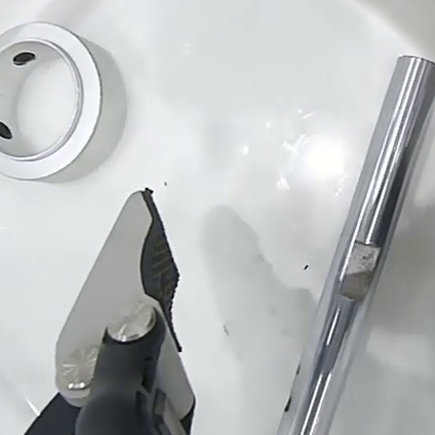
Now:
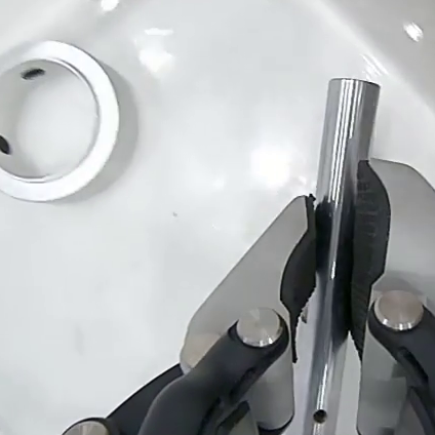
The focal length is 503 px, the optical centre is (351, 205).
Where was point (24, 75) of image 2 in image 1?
[15, 59]
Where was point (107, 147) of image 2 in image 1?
[91, 121]
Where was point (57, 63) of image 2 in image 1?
[43, 43]
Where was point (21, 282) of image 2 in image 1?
[30, 263]
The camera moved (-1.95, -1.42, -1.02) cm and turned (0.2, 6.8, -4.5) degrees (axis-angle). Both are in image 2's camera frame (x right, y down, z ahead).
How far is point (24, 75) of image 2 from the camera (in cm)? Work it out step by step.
In image 1: (15, 59)
Lens distortion: too large to triangulate
Depth by eye ≈ 16.1 cm
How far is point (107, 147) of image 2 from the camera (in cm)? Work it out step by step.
In image 1: (91, 121)
Lens distortion: small
With the camera's turn undone = (91, 121) rotated by (-0.2, -6.8, 4.5) degrees = (18, 93)
Parallax in x = 18 - 107 = -89 px
Pixels from centre = 18 - 351 = -333 px
Depth = (focal length * move right - pixels from centre * move ahead) / parallax = (503 * (-1.95) - (-333) * (-1.02)) / (-89) = (-980.85 - 339.66) / (-89) = -1320.51 / (-89) = 14.8 cm
